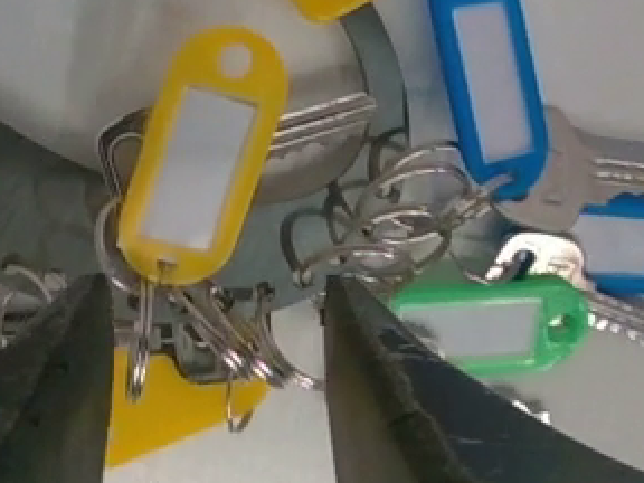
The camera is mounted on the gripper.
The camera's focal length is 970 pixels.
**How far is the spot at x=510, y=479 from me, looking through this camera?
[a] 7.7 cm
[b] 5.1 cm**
a

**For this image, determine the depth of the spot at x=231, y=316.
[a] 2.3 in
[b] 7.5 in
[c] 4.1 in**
b

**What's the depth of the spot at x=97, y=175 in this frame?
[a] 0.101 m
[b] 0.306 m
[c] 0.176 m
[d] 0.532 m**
c

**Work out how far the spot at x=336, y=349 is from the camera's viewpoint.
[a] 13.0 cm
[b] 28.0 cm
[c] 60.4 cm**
a

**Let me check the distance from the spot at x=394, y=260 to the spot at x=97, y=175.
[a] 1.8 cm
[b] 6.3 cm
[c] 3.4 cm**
b

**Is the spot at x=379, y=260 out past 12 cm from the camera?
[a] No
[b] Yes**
b

